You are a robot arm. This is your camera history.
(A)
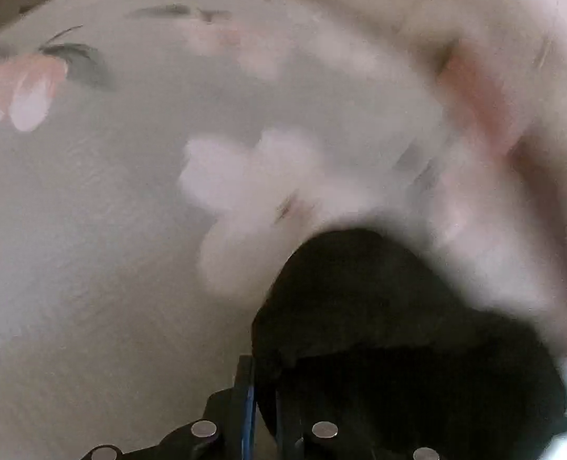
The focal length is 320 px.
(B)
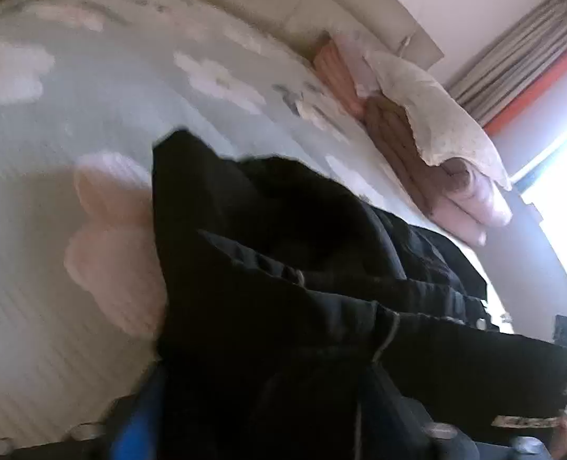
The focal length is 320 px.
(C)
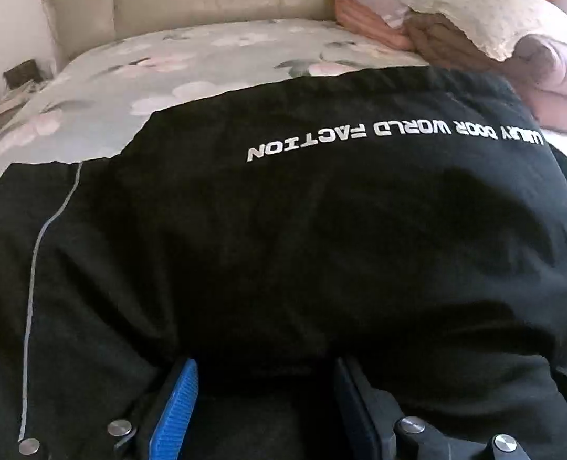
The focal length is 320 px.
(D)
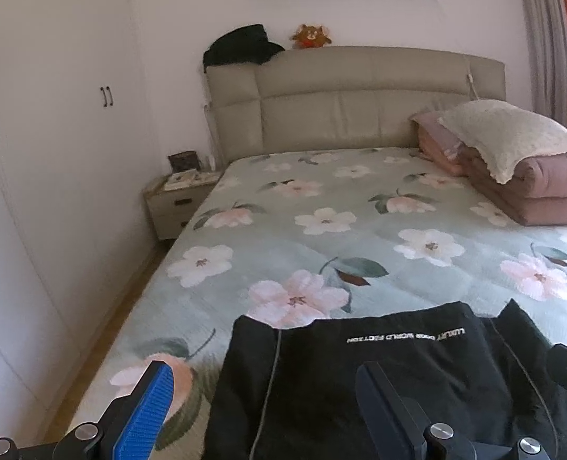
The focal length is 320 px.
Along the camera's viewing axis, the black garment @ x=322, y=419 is 30.9 cm out.
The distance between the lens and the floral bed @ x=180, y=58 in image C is 65.1 cm.
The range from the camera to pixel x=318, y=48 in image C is 71.2 cm.
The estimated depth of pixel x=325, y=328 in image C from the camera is 9.5 cm.
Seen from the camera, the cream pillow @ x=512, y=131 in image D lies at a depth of 89.7 cm.
